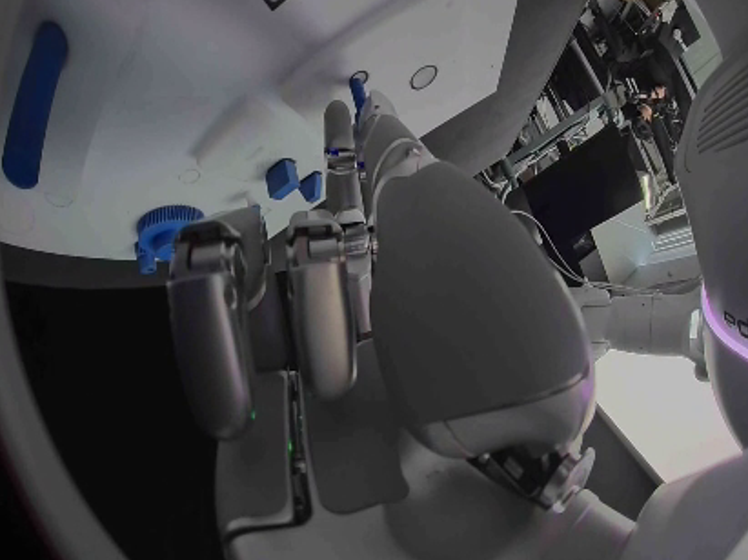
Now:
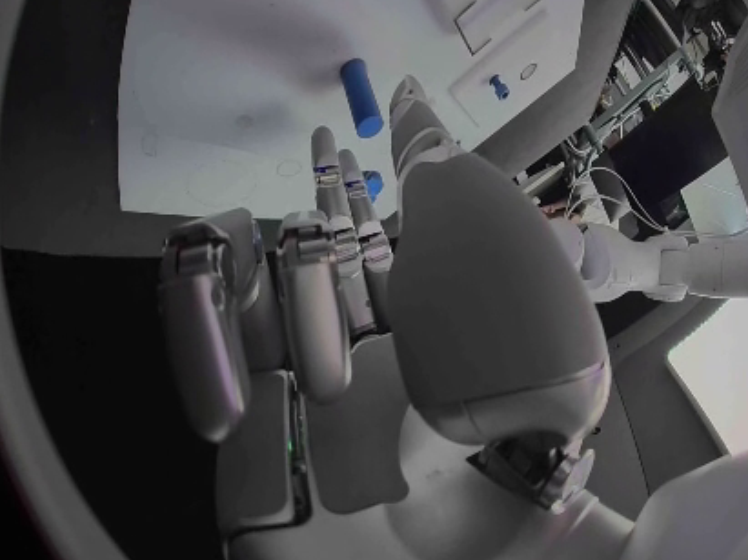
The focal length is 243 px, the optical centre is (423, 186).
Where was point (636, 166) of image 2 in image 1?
[549, 203]
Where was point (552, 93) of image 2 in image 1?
[464, 120]
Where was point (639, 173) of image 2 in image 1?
[552, 210]
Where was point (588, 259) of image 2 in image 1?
hidden
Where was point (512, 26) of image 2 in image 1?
out of view
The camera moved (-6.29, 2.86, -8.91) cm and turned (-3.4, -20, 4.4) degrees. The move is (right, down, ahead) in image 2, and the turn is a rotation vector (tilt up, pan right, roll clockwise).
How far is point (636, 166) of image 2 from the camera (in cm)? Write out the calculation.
Match in image 1: (549, 203)
Lens distortion: too large to triangulate
Depth ≈ 108.5 cm
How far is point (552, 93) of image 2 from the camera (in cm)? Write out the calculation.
Match in image 1: (464, 120)
Lens distortion: too large to triangulate
Depth ≈ 35.7 cm
